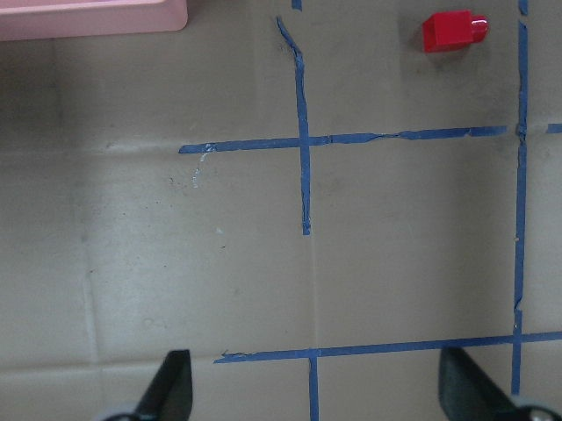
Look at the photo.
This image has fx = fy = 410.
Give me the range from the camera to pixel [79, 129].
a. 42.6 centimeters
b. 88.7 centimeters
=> a
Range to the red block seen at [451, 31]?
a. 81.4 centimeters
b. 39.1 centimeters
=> b
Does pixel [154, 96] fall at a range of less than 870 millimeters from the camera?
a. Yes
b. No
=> a
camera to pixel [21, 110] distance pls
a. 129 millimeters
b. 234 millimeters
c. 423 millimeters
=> c
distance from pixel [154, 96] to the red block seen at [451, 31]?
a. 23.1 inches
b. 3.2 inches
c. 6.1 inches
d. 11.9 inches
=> d
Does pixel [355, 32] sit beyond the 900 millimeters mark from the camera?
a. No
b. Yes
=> a
